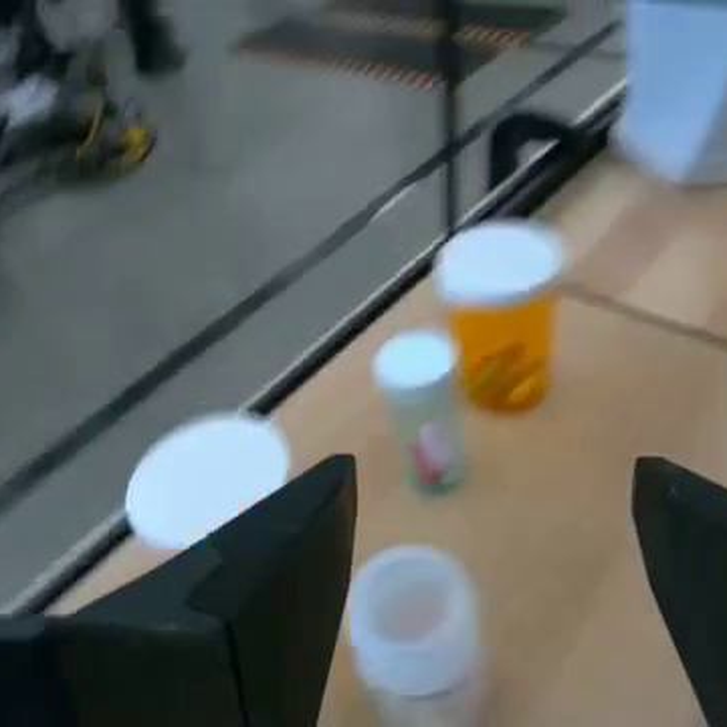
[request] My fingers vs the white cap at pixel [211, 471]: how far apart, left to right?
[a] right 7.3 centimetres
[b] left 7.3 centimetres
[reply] [b]
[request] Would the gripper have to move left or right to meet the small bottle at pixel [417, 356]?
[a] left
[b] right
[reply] [a]
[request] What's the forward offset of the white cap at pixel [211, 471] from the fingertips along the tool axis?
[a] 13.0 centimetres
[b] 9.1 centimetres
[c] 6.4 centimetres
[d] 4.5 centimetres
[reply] [c]
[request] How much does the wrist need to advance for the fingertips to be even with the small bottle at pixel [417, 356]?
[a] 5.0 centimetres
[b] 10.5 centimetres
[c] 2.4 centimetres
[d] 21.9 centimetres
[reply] [b]
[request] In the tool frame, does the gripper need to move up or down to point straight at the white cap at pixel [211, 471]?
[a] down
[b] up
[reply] [a]
